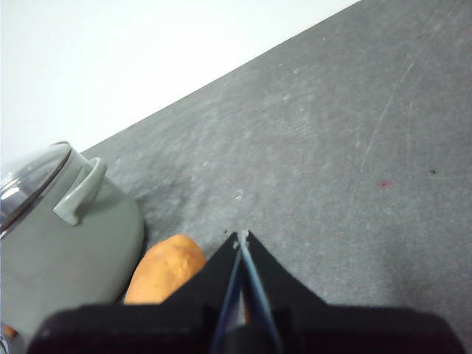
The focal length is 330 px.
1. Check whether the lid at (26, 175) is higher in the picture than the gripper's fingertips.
Yes
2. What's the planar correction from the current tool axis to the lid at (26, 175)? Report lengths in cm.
Left 26.9 cm / down 7.8 cm
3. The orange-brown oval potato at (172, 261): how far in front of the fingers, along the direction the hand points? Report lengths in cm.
9.5 cm
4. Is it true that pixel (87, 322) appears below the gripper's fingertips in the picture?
Yes
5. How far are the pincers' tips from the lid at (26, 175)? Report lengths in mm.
394 mm
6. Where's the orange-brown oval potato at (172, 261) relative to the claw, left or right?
Left
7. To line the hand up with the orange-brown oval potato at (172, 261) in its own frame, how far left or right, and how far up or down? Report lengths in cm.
Left 5.1 cm / down 7.8 cm
